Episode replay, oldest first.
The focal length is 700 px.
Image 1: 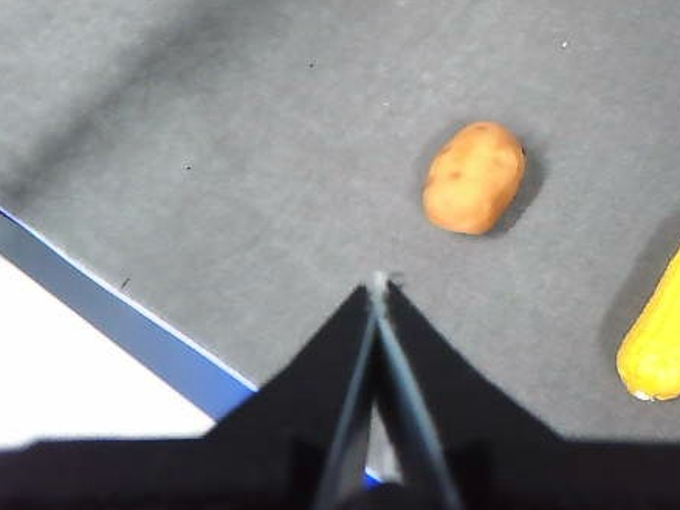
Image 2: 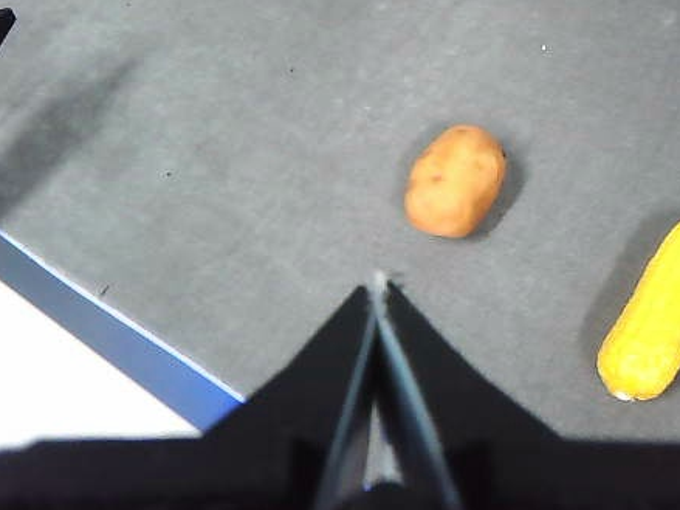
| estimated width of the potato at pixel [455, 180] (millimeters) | 61 |
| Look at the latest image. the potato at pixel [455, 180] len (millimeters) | 86 |
